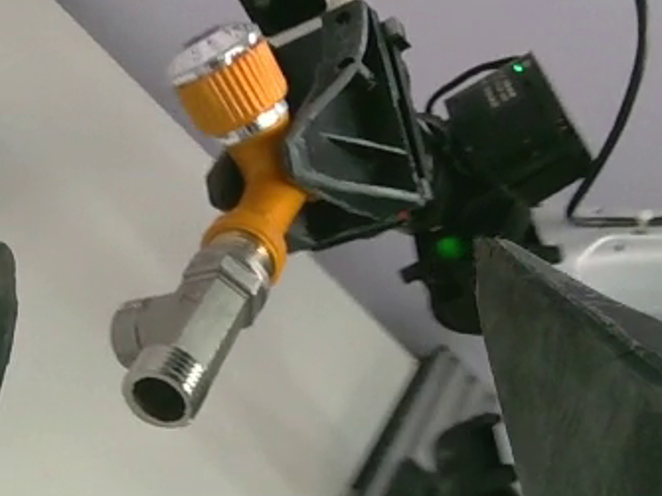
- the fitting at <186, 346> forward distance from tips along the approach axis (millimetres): 10
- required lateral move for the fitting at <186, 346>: left
